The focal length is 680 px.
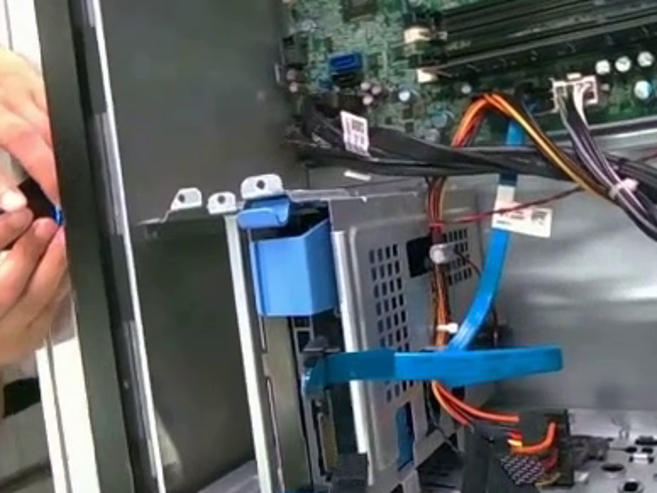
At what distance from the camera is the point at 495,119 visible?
0.32 metres

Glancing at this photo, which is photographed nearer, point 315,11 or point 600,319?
point 600,319

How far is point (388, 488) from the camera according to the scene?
246 millimetres

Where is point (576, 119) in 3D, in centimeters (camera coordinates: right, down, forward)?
(10.0, -5.1, 26.1)

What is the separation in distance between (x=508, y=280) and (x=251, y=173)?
0.14 meters

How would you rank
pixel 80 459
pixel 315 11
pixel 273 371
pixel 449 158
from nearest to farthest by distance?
pixel 273 371 < pixel 449 158 < pixel 315 11 < pixel 80 459

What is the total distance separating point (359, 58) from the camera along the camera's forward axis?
0.36 m

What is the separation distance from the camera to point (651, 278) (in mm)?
310

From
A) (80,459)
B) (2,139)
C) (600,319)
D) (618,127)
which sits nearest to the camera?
(618,127)

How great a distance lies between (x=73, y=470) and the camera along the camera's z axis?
1.830 feet

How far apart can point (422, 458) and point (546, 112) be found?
0.519 feet

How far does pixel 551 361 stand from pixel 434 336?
92 millimetres

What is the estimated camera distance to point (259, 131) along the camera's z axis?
35.1 centimetres

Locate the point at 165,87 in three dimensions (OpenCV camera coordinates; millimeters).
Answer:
(-67, -66, 284)

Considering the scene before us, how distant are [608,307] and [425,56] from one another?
153 millimetres

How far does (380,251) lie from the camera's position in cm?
25.2

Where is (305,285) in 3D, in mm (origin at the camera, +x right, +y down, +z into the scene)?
(-7, 13, 224)

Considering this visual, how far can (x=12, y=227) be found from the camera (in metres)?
0.46

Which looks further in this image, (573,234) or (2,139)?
(2,139)

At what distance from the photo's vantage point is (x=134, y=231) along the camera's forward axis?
0.834 ft

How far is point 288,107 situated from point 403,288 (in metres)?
0.15

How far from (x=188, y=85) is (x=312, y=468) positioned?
0.17 meters

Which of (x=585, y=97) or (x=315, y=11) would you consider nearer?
(x=585, y=97)
